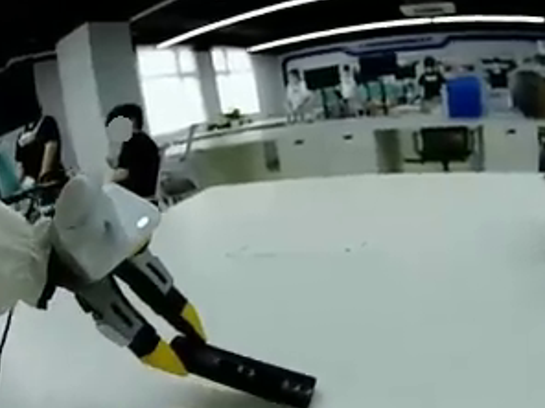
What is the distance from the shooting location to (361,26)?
5146 mm

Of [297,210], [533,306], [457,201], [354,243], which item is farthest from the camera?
[297,210]

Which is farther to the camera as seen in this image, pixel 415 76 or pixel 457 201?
pixel 415 76

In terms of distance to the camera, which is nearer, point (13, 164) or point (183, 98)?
point (13, 164)

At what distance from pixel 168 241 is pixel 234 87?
5165 millimetres

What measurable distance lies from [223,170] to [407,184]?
98.15 inches

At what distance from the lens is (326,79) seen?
4997 millimetres

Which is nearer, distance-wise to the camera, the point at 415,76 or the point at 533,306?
the point at 533,306

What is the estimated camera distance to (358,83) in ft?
16.303

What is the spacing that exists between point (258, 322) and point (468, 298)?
0.897ft

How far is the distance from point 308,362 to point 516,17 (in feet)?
18.432

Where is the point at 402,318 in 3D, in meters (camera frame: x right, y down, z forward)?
(0.154, 0.135, 0.429)

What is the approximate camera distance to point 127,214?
27.8 centimetres

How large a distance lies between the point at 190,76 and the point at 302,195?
482.8cm

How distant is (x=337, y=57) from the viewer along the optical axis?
5.499 metres

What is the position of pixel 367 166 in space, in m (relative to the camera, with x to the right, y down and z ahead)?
(0.657, -0.272, 2.663)

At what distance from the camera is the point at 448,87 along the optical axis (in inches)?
105.37

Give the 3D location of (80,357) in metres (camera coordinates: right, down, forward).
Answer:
(-0.279, 0.207, 0.473)

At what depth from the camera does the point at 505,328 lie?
0.361 m

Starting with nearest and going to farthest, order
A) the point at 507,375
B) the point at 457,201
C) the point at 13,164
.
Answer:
the point at 507,375
the point at 457,201
the point at 13,164

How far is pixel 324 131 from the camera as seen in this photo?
2756 mm

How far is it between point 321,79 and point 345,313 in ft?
16.197

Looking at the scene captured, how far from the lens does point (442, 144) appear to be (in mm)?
2978
